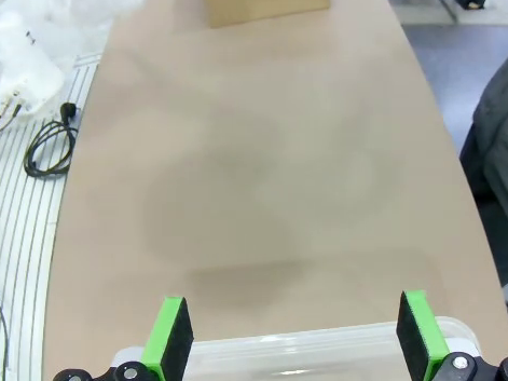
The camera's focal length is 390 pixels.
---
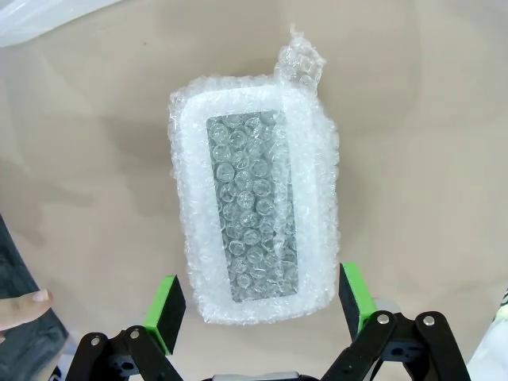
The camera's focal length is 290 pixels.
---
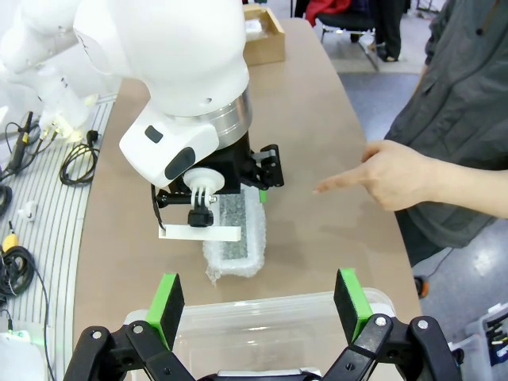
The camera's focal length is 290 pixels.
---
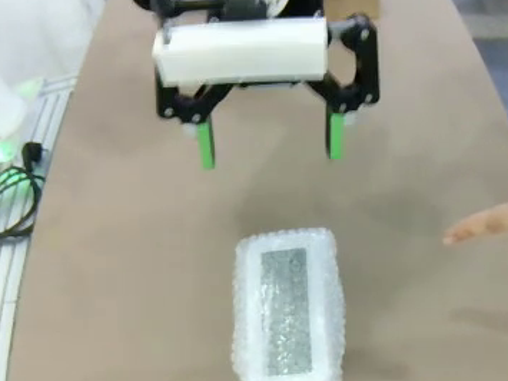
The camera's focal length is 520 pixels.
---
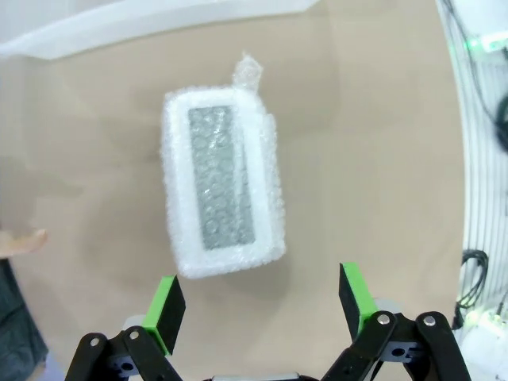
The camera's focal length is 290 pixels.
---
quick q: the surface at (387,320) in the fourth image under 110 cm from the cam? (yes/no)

yes

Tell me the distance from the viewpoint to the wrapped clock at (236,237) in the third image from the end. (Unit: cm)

about 25.9 cm

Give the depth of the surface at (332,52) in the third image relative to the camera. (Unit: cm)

about 224.6 cm

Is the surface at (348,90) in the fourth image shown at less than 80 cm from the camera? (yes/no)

yes

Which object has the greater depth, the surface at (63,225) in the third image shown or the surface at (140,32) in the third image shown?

the surface at (63,225) in the third image shown

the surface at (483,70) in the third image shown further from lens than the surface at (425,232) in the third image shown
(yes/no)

no

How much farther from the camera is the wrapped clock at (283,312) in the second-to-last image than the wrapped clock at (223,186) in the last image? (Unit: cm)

20.6 cm

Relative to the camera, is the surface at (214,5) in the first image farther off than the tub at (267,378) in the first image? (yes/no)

yes

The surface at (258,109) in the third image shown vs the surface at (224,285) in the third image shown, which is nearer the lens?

the surface at (224,285) in the third image shown

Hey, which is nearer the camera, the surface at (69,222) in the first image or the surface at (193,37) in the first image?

the surface at (69,222) in the first image

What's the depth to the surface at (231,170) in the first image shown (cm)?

about 55.1 cm

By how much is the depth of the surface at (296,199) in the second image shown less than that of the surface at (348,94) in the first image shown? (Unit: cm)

44.0 cm

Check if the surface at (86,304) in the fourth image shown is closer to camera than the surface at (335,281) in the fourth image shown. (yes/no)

no

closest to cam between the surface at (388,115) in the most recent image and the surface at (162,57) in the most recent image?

the surface at (162,57) in the most recent image

